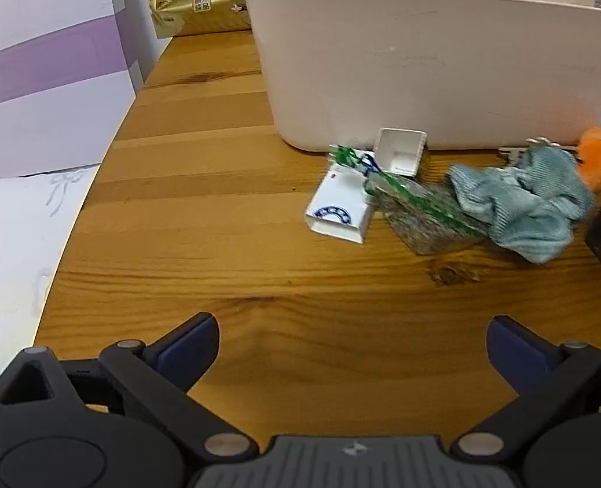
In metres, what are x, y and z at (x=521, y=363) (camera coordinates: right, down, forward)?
(0.060, 0.035, 0.106)

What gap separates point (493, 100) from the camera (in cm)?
22.1

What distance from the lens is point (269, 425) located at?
0.588 feet

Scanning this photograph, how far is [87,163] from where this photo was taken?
696 millimetres

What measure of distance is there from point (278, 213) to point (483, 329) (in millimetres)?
132

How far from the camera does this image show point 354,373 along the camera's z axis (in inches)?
7.47

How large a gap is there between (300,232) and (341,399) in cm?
9.9

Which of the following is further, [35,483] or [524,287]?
[524,287]

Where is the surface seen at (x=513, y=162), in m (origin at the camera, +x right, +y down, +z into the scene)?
(0.132, -0.050, 0.244)

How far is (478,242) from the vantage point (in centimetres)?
22.4

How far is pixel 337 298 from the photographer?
0.21 meters

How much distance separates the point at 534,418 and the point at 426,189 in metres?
0.14

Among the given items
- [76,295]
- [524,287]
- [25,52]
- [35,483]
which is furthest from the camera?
[25,52]

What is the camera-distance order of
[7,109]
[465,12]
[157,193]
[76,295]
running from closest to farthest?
[465,12] < [76,295] < [157,193] < [7,109]

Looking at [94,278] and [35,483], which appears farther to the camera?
[94,278]

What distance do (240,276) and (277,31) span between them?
0.13 metres

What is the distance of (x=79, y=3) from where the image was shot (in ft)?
1.63

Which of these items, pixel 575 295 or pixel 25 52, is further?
pixel 25 52

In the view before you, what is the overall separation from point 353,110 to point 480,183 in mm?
87

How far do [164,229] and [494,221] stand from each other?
18.7 centimetres

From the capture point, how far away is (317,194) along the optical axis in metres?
0.24

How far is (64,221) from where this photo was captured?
0.63 metres

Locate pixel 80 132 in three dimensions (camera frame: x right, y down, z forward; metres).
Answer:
(-0.376, -0.179, 0.647)
